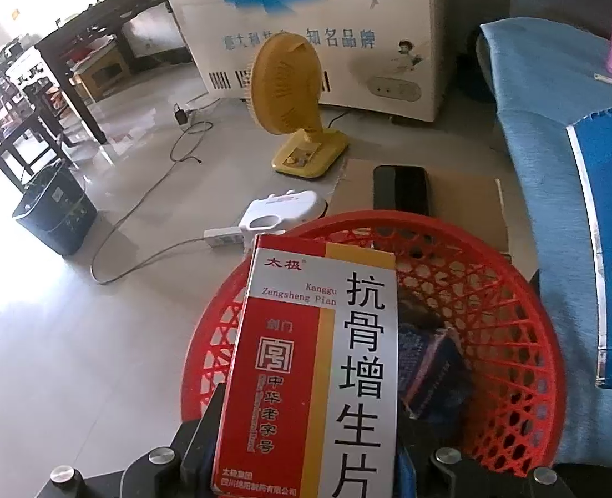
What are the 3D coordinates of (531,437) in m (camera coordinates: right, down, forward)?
(0.136, 0.104, 0.145)

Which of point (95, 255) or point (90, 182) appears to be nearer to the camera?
point (95, 255)

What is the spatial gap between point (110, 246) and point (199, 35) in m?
0.946

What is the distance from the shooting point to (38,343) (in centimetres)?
94.4

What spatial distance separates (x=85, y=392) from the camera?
0.791m

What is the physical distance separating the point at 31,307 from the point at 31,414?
0.468 m

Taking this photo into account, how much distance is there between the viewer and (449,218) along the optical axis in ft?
1.272

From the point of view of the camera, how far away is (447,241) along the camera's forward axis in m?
0.218

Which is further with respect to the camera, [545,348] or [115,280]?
[115,280]

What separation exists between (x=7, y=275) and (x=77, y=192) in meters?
0.726

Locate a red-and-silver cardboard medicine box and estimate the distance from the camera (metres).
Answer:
[312,373], 0.084 metres

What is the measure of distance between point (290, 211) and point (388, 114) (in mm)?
759

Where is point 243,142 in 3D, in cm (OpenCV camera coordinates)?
(-24.1, -42.3, 128.8)

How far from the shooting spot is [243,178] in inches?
45.33

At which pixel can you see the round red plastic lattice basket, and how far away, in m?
(516, 333), 0.191 m

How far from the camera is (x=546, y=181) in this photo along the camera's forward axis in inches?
7.45

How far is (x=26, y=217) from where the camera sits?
92.8cm

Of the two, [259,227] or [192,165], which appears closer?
[259,227]

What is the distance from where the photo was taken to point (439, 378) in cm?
23.5
